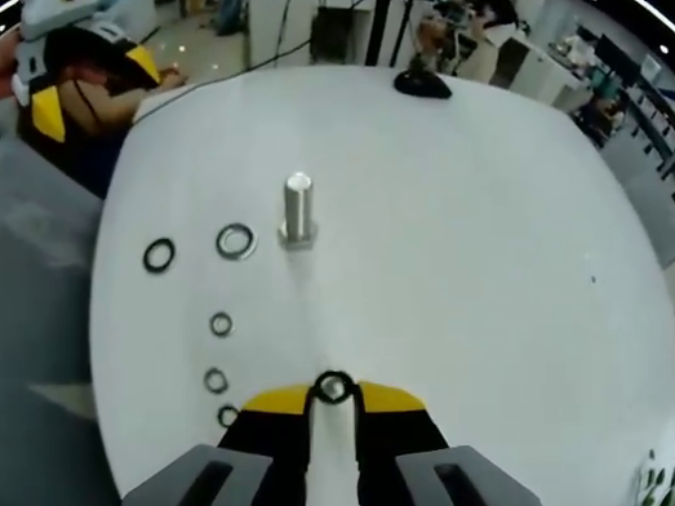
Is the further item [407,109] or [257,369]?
[407,109]

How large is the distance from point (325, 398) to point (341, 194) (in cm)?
19.0

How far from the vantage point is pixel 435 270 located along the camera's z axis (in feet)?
0.762

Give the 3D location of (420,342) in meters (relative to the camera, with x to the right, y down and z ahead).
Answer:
(0.065, 0.069, 0.200)

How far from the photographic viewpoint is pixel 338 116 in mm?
326

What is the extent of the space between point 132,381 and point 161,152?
0.846ft

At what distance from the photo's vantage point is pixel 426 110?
14.56 inches

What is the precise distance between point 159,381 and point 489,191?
39.3 cm

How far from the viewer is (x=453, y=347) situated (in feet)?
0.656

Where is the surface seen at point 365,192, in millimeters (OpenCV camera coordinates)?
(28, -59, 265)

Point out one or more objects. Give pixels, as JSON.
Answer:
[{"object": "held small washer", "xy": [334, 389]}]

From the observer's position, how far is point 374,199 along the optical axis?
0.262 metres

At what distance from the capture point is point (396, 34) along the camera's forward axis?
1466 mm

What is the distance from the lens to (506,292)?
23.2 cm

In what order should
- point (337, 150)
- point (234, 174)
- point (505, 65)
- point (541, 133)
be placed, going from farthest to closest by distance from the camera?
point (505, 65) → point (541, 133) → point (337, 150) → point (234, 174)

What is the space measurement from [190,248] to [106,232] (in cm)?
11.4

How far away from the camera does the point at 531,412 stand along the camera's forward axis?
175 millimetres

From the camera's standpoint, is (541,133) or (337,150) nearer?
(337,150)
